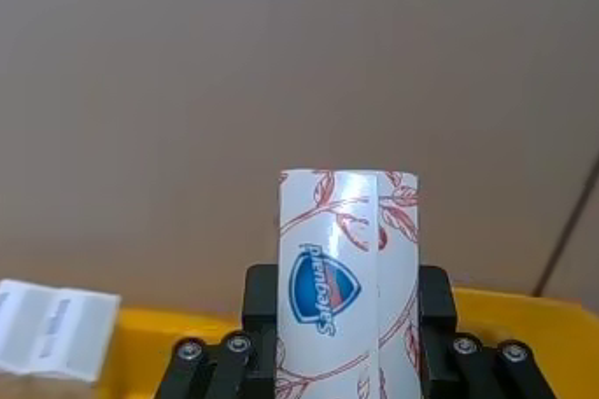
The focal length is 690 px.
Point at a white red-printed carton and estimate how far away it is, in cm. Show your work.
Pixel: (345, 223)
Opposite edges: (279, 300), (417, 300)
Size in the image = 417 − 279 = 138 px
Physical size ≈ 3.2 cm
Depth = focal length × physical size / size in the image = 690 × 3.2 / 138 = 16.0 cm
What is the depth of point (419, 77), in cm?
35.1
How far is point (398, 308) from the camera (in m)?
0.158
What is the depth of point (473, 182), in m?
0.388
